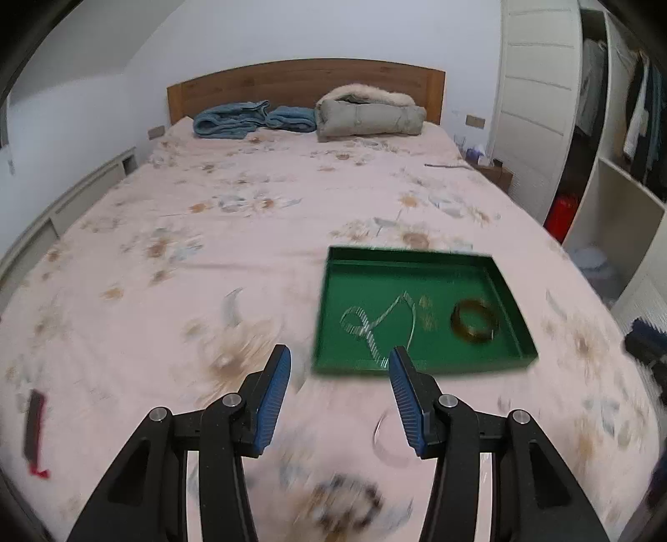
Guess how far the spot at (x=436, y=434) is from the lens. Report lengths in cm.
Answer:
Looks like 6.8 cm.
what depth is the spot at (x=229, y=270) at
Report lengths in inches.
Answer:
Roughly 16.3 in.
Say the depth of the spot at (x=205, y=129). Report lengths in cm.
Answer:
Somewhere near 104.1 cm.
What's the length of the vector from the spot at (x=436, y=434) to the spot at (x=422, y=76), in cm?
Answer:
It's about 180.7 cm.
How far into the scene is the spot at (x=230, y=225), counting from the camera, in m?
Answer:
The spot at (x=230, y=225) sits about 0.523 m away.
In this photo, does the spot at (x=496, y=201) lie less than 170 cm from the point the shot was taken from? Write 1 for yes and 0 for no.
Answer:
1
